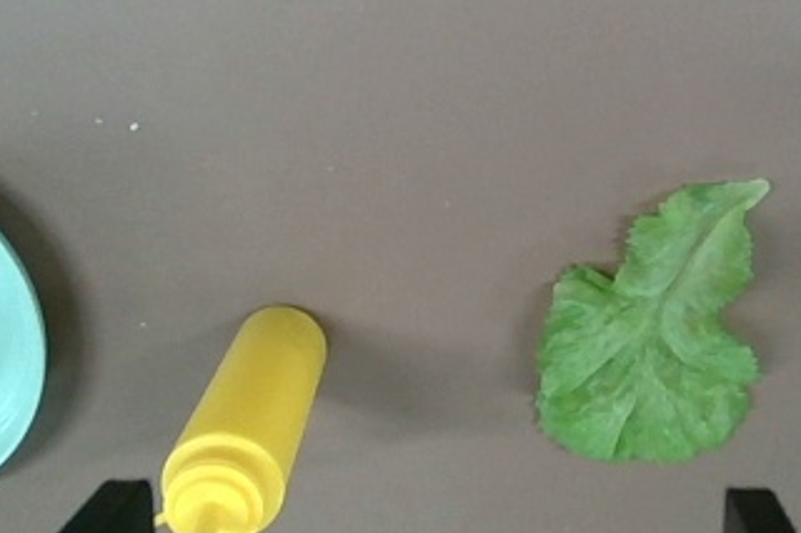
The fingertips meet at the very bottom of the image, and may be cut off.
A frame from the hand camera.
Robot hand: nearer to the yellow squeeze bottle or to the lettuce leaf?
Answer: the yellow squeeze bottle
